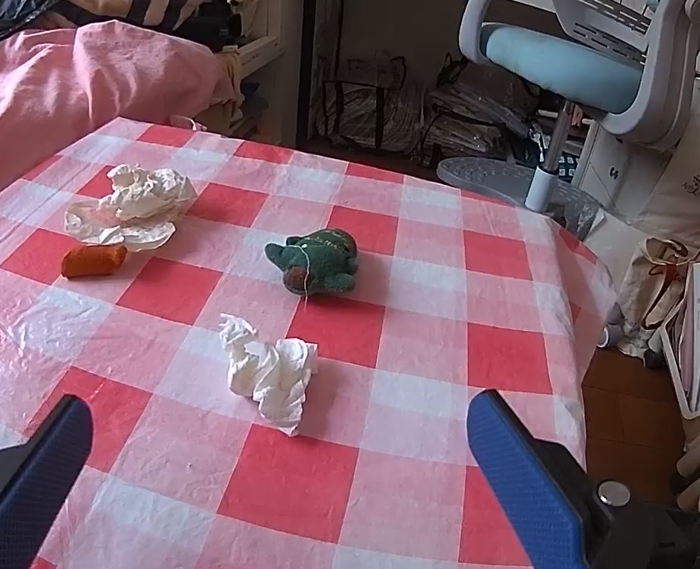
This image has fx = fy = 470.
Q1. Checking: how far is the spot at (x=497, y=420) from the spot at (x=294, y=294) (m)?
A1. Around 0.220 m

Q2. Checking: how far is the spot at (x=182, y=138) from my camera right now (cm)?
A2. Around 45.7 cm

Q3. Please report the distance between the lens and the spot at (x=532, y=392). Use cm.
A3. Around 26.8 cm

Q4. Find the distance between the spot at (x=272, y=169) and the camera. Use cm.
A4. Around 43.2 cm

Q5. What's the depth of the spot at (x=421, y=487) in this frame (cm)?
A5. Around 21.5 cm

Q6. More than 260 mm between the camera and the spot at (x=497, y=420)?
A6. Nope

